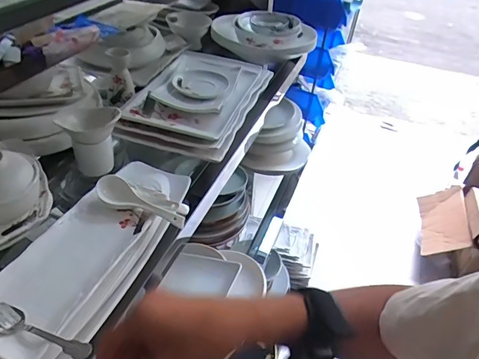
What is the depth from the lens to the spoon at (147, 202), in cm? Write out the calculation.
Opposite edges: (96, 184), (185, 218)
Physical size across the view ≈ 13.8 cm
Size in pixels = √((185 - 96)² + (218 - 184)²) = 95 px
Focal length ≈ 410 px
Distance = focal length · physical size / size in pixels = 410 · 13.8 / 95 = 59.6 cm
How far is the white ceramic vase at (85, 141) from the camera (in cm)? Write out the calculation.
Opposite edges: (87, 108), (87, 176)
Physical size across the view ≈ 12.4 cm
Size in pixels = 176 - 108 = 68 px
Distance = focal length · physical size / size in pixels = 410 · 12.4 / 68 = 74.8 cm
